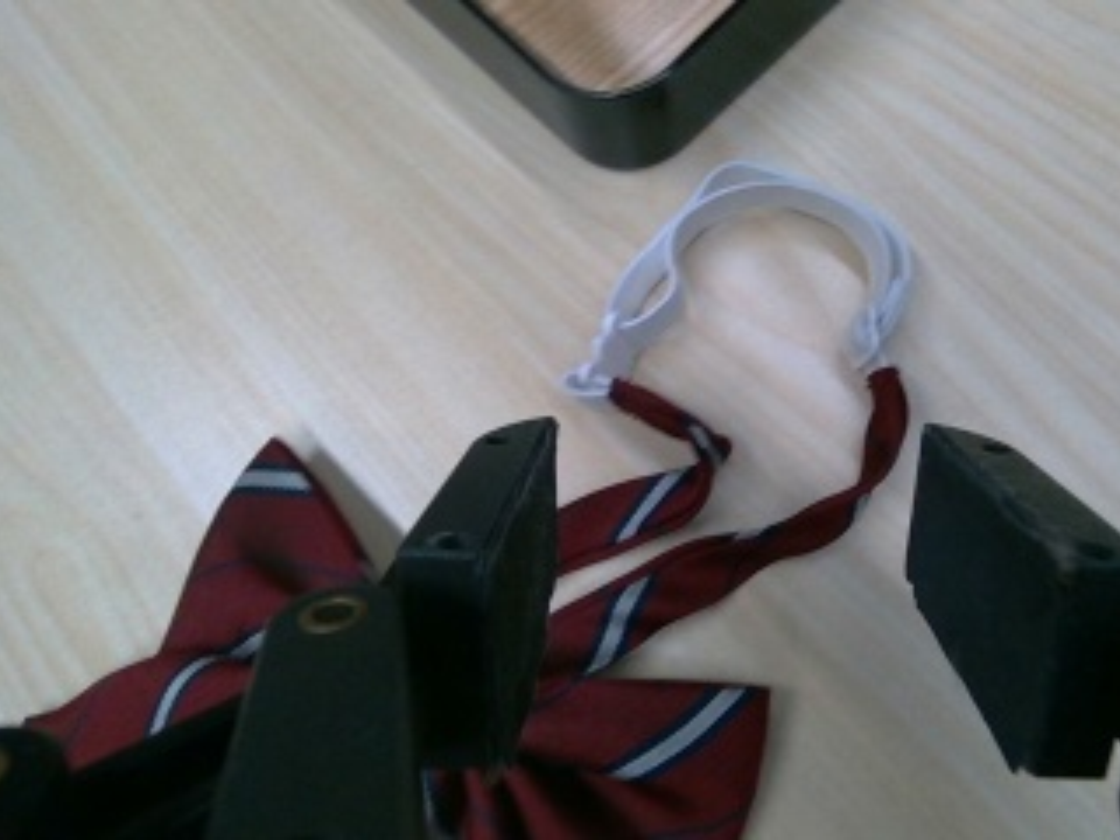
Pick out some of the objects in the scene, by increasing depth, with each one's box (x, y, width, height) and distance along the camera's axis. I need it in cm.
1. red striped bow tie: [28, 368, 878, 472]; 14.2 cm
2. black tray: [410, 0, 426, 168]; 16.5 cm

